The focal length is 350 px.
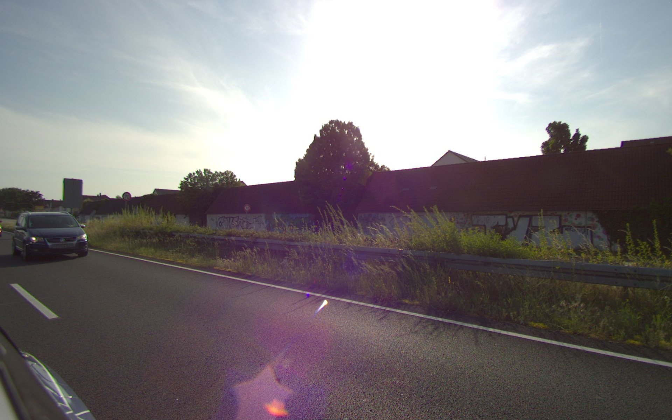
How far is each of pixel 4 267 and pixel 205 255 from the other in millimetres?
5742

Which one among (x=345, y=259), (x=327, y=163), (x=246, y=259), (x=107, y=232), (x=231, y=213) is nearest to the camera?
(x=345, y=259)

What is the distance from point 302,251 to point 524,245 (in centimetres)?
546

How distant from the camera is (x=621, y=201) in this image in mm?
20435

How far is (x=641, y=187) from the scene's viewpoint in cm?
2032

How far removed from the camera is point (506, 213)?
2459 cm

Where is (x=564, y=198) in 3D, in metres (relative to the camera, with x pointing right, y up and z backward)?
(15.09, 0.66, -22.54)

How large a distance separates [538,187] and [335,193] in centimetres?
1599

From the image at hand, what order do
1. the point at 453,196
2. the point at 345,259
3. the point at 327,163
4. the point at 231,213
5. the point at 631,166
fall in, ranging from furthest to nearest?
the point at 231,213 > the point at 327,163 > the point at 453,196 > the point at 631,166 > the point at 345,259

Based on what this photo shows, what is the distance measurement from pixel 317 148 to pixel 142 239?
1937cm

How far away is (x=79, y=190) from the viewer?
28.1 m

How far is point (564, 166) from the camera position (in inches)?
950

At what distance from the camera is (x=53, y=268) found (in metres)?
10.3

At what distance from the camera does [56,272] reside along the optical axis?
9.54 meters

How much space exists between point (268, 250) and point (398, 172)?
25.0m

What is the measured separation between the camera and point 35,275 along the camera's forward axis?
8.94 meters

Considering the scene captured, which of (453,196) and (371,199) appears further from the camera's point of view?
(371,199)

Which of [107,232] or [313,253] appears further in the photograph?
[107,232]

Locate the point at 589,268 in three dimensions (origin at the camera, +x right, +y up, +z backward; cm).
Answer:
(397, -88, -536)

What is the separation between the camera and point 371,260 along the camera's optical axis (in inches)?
324

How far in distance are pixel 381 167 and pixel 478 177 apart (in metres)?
13.1

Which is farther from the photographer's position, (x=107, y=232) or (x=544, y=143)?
(x=544, y=143)

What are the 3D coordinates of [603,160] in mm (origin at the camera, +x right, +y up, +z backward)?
(17838, 3102, -22809)
